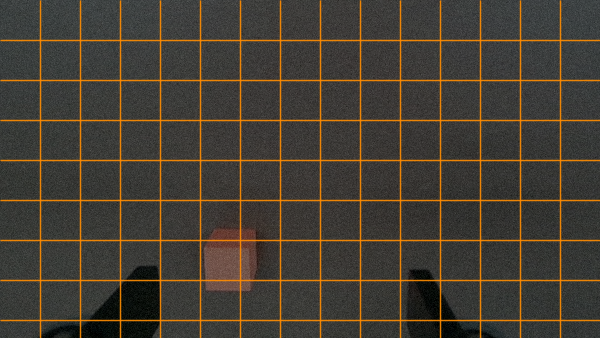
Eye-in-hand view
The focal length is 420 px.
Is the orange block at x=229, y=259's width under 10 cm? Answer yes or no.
Yes.

